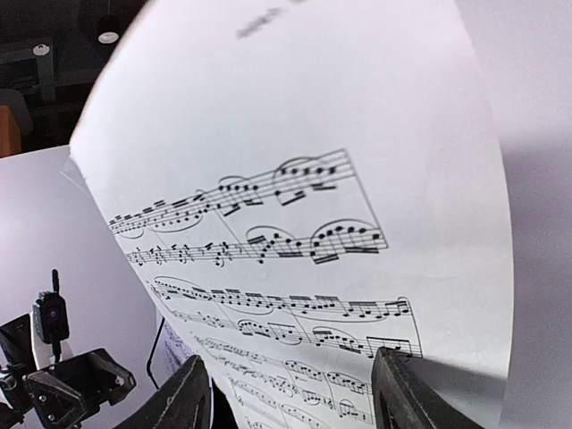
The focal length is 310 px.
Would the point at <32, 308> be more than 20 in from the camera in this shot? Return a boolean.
false
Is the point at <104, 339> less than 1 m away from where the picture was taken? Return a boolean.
true
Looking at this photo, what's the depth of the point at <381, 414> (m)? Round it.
0.08 m
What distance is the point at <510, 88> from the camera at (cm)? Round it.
33 cm
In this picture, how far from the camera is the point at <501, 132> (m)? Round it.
0.36 m
